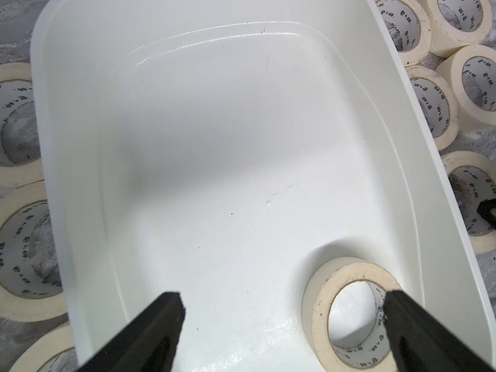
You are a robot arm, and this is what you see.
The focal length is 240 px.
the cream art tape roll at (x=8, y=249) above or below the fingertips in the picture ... Above.
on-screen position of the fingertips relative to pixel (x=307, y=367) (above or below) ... Above.
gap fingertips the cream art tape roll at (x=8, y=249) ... 27.9 cm.
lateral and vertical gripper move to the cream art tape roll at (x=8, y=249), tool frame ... Left: 25.1 cm and down: 6.9 cm.
